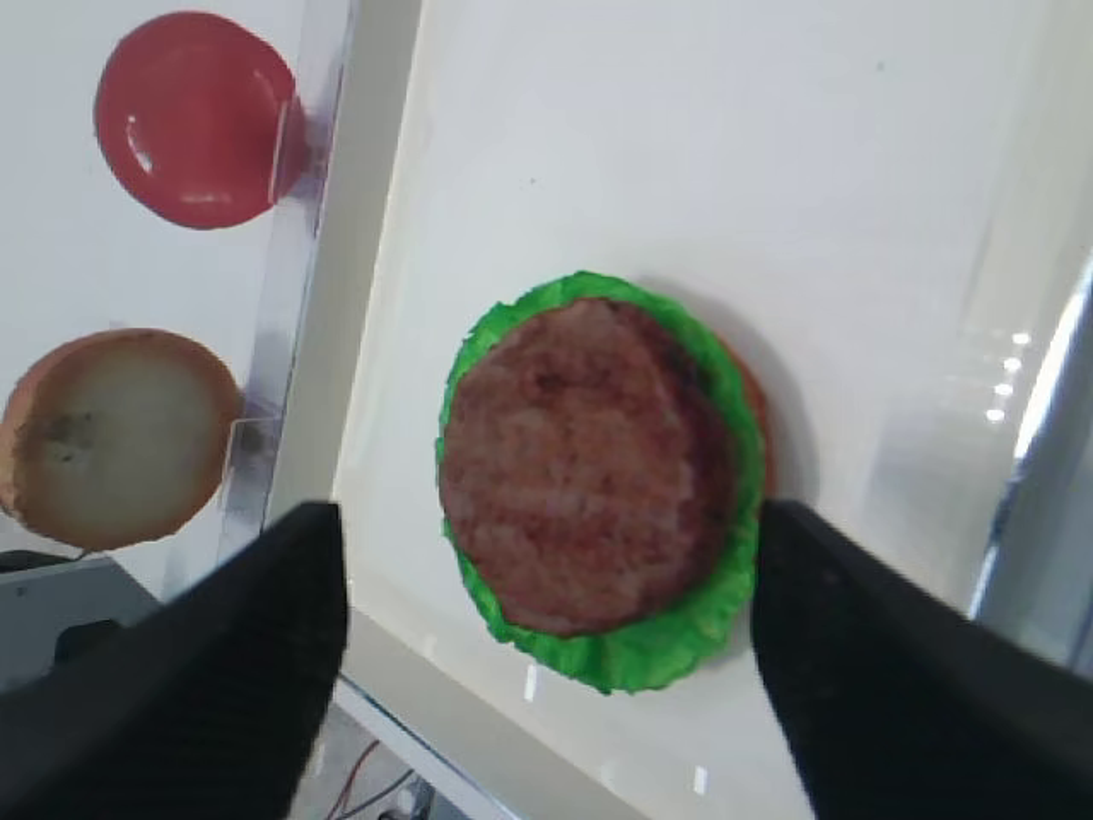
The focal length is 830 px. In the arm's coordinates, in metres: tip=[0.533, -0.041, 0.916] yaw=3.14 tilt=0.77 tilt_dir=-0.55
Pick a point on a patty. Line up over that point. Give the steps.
Patty: at (590, 487)
Going straight down, the gripper lands at: (855, 478)
Offset right in the image ≈ -0.051 m
Offset up in the image ≈ -0.002 m
Image right, in the arm's axes = (cos(yaw), sin(yaw)) = (cos(3.14), sin(3.14)) = (-1.000, 0.002)
Image up, in the arm's axes = (-sin(yaw), cos(yaw)) = (-0.002, -1.000)
Move = offset right · image right + offset up · image up = -0.051 · (-1.000, 0.002) + (-0.002) · (-0.002, -1.000) = (0.051, 0.002) m
Target = tip + move = (0.533, -0.041) + (0.051, 0.002) = (0.584, -0.039) m
Length of the move = √(0.051² + 0.002²) = 0.051 m
Already lined up (within 0.02 m)? 0.051 ≥ 0.02, so no
